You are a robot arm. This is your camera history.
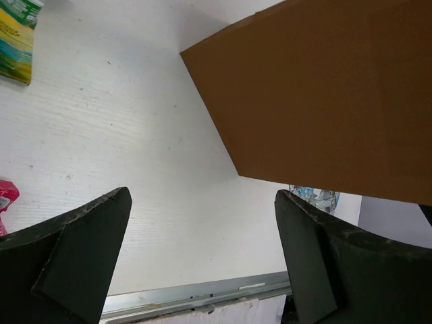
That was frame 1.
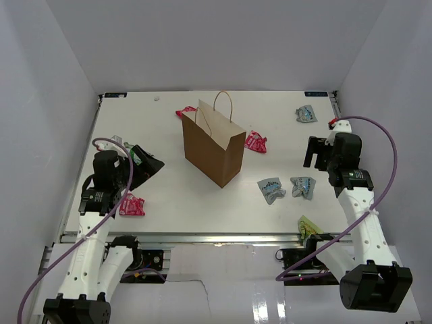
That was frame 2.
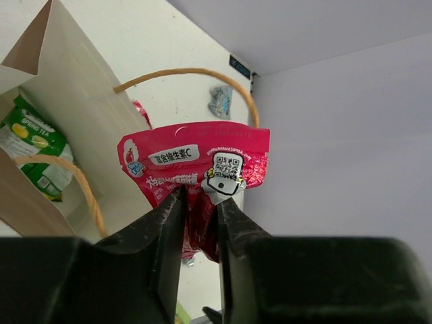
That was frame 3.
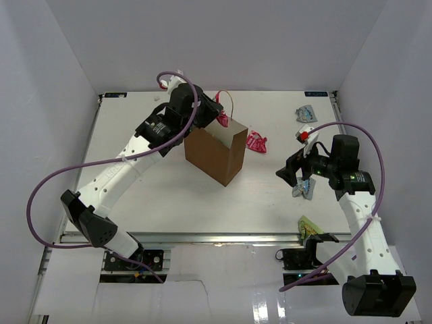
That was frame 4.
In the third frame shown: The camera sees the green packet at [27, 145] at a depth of 31.0 centimetres.
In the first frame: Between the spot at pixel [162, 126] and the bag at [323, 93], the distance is 19.3 centimetres.
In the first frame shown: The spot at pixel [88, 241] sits 10.1 centimetres from the camera.
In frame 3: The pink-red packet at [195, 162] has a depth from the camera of 12.8 centimetres.
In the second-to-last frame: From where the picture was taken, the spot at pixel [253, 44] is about 71.9 centimetres away.
